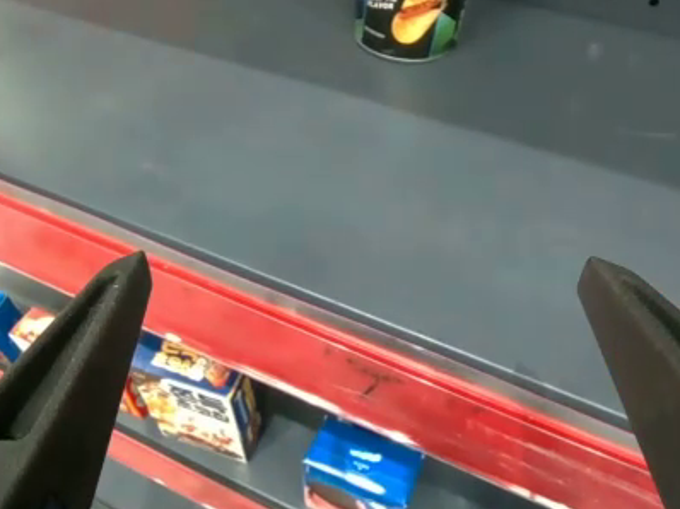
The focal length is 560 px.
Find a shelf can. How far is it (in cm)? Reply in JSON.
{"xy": [409, 14], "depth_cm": 34.2}
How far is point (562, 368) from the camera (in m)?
0.242
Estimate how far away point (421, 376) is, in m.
0.255
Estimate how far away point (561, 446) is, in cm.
24.7
